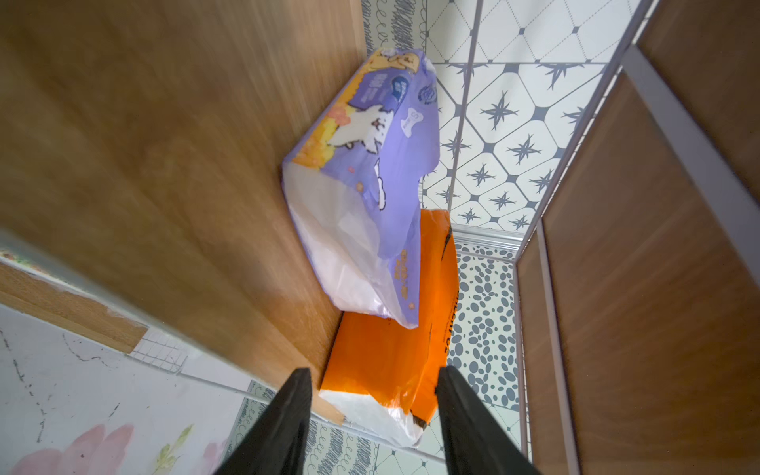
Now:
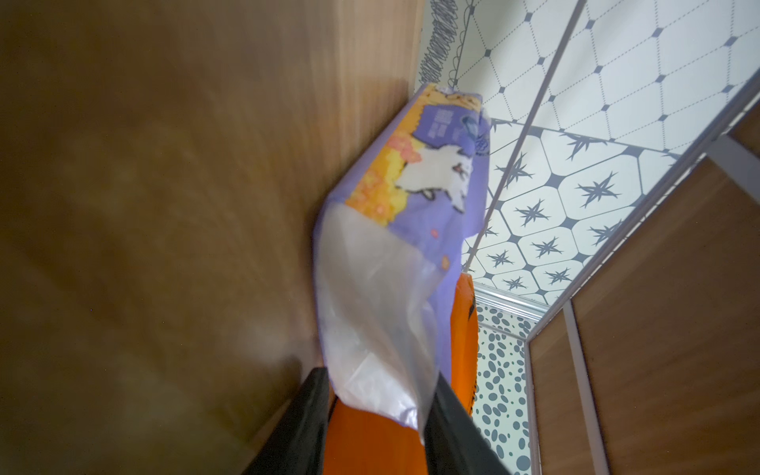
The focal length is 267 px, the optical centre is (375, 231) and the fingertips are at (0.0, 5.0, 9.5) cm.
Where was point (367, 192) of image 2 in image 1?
[307, 151]
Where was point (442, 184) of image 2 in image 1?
[361, 136]
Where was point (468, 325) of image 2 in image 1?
[443, 249]
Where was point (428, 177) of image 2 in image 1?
[351, 134]
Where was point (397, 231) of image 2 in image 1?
[325, 172]
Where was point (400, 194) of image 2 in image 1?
[329, 149]
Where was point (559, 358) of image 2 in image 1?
[534, 269]
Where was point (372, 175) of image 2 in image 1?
[312, 140]
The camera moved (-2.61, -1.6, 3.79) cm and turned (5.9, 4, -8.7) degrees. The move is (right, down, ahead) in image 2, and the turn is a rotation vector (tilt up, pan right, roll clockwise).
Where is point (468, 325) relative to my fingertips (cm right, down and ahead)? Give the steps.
Match in image 1: (443, 249)
Lens distortion: small
With the camera's turn undone = (443, 249) rotated by (-5.9, -4, 8.7) degrees = (419, 285)
Shift in x = 419 - 468 = -49 px
Pixels from centre = 419 - 375 = 44 px
Depth = (focal length * move right - pixels from centre * move ahead) / shift = (267 * (-2.61) - 44 * 3.79) / (-49) = (-696.87 - 166.76) / (-49) = -863.63 / (-49) = 17.6 cm
Right of the camera ~ 6.1 cm
Down from the camera ~ 5.8 cm
From the fingertips = (right, down, depth) - fingertips = (6.1, 5.8, 17.6) - (0.0, 5.0, 9.5) = (6.1, 0.8, 8.1) cm
Between the fingers? no
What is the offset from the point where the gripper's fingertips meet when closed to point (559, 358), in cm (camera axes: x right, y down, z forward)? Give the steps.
Match in image 1: (534, 269)
Lens distortion: small
With the camera's turn undone = (534, 269) rotated by (-5.9, -4, 8.7) degrees = (504, 318)
Shift in x = 504 - 559 = -55 px
Pixels from centre = 504 - 375 = 129 px
Depth = (focal length * move right - pixels from centre * move ahead) / shift = (267 * (-2.61) - 129 * 3.79) / (-55) = (-696.87 - 488.91) / (-55) = -1185.78 / (-55) = 21.6 cm
Right of the camera ~ 15.0 cm
Down from the camera ~ 9.7 cm
From the fingertips = (right, down, depth) - fingertips = (15.0, 9.7, 21.6) - (0.0, 5.0, 9.5) = (15.0, 4.7, 12.1) cm
Between the fingers? no
